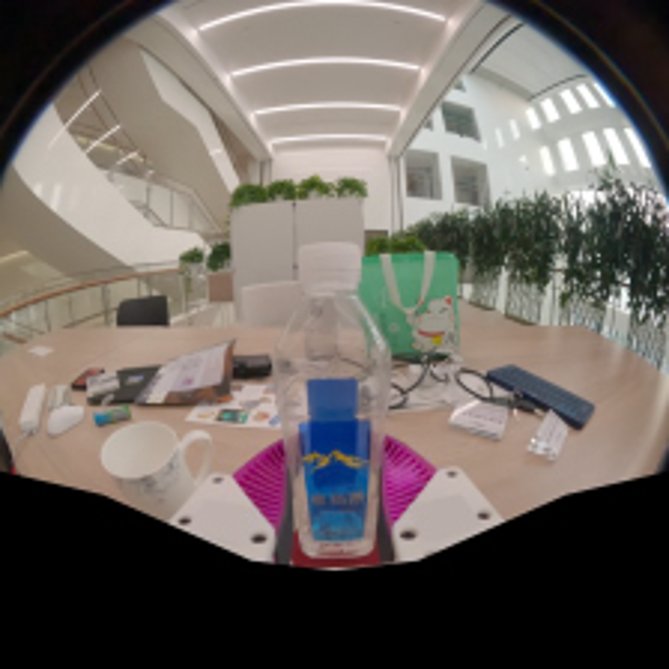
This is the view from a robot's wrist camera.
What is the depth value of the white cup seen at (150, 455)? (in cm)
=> About 19.5 cm.
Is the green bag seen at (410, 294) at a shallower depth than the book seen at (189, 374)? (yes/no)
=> No.
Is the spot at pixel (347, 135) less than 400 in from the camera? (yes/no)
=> Yes.
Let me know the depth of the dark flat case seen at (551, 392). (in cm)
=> Roughly 38.1 cm from the viewpoint.
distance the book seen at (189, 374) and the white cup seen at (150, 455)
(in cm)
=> Close to 34.2 cm.
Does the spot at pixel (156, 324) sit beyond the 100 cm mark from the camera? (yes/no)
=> Yes.
